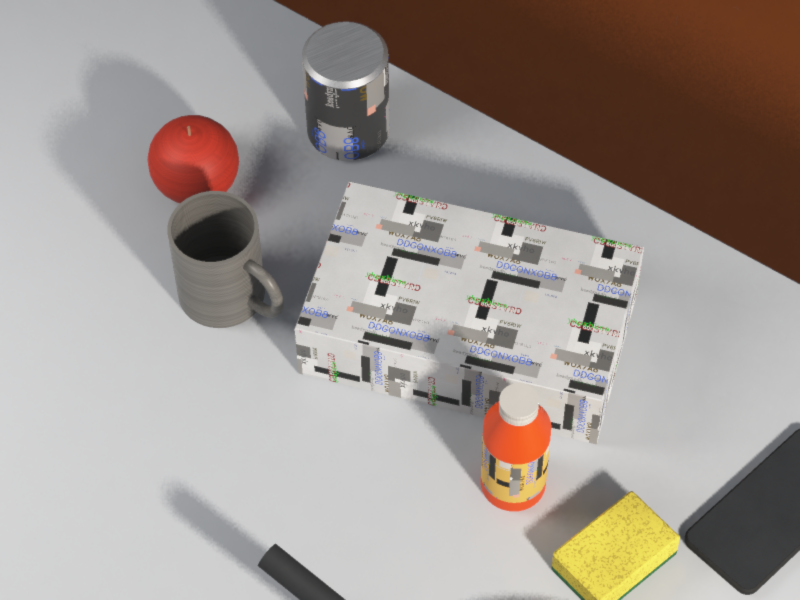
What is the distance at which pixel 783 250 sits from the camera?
2909mm

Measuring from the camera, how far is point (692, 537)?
1.722 m

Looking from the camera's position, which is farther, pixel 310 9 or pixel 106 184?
pixel 310 9

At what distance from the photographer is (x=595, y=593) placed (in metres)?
1.674

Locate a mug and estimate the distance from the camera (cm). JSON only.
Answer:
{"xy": [224, 282], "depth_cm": 178.7}

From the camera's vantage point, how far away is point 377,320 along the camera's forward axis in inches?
69.39

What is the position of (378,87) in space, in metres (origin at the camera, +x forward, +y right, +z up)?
(1.869, -0.018, 0.182)

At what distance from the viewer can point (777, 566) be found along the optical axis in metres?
1.707

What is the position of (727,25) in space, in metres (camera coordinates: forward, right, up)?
(3.124, 0.468, 0.392)

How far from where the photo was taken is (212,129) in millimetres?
1873

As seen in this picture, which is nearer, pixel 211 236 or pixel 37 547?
pixel 37 547

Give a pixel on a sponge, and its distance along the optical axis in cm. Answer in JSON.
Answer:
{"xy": [616, 551], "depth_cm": 169.3}

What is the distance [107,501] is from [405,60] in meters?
1.451

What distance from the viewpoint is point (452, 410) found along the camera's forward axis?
179.7cm

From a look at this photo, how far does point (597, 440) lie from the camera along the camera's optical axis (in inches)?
69.89

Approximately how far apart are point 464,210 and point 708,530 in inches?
13.12

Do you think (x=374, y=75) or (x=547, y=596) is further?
(x=374, y=75)

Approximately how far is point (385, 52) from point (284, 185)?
6.04 inches

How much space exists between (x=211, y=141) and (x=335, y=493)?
329 mm
